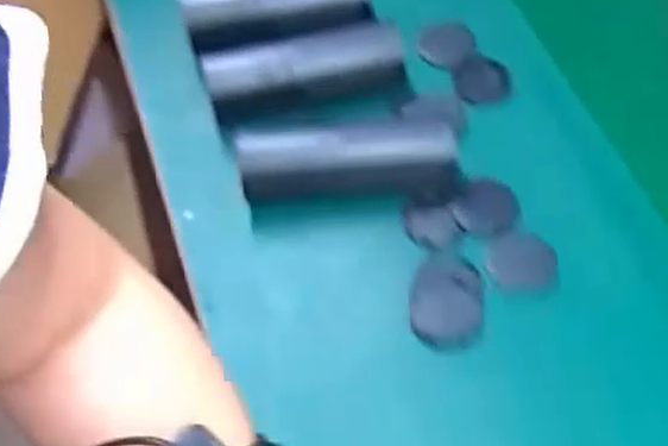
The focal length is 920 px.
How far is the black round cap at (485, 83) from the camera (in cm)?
78.7
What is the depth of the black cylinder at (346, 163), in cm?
71.1
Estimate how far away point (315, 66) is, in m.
0.742
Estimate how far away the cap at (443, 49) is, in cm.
80.6
